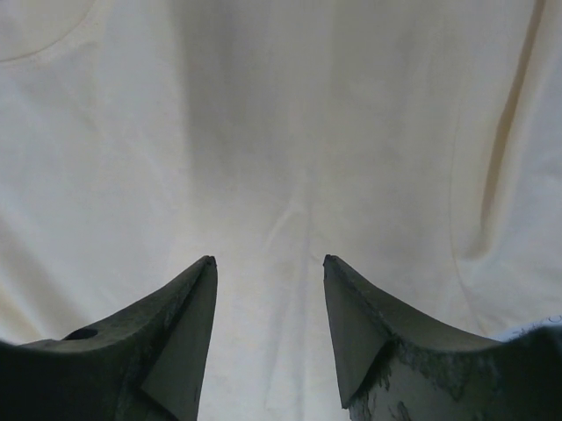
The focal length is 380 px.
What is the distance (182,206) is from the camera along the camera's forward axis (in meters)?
0.20

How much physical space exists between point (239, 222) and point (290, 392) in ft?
0.41

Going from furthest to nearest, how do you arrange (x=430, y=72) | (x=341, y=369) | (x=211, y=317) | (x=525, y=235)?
(x=525, y=235), (x=430, y=72), (x=211, y=317), (x=341, y=369)

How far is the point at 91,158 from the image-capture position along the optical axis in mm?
194

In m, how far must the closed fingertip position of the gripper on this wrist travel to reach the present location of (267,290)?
0.07

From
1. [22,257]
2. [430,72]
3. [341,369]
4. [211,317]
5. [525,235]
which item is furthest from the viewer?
[22,257]

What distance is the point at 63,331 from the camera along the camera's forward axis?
9.61 inches

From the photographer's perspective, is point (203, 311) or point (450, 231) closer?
point (203, 311)

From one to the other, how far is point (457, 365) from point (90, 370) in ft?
0.15

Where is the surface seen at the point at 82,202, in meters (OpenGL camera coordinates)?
(-0.109, 0.005, -0.204)

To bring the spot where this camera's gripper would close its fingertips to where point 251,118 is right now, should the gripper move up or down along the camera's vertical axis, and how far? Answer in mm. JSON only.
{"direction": "up", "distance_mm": 63}

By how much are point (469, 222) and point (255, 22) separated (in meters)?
0.14

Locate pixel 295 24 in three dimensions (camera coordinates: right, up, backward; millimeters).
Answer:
(6, 79, -161)

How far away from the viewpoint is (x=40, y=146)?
193 mm

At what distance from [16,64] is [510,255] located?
0.26 m

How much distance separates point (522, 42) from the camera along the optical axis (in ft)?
0.52

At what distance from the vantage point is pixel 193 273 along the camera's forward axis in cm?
11.7

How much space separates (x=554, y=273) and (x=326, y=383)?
144 millimetres

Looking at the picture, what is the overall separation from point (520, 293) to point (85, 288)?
0.817 ft

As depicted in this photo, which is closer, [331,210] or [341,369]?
[341,369]

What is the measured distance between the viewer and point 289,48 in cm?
16.5

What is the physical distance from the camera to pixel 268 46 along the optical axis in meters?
0.17

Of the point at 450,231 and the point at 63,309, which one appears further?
the point at 63,309

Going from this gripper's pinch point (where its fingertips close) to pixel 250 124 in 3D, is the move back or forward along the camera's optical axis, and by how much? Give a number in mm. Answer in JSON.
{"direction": "forward", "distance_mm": 31}

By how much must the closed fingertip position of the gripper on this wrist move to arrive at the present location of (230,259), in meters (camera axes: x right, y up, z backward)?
(-0.024, -0.007, -0.062)

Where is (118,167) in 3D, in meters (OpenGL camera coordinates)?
(-0.084, 0.023, -0.194)

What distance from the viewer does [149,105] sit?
0.592ft
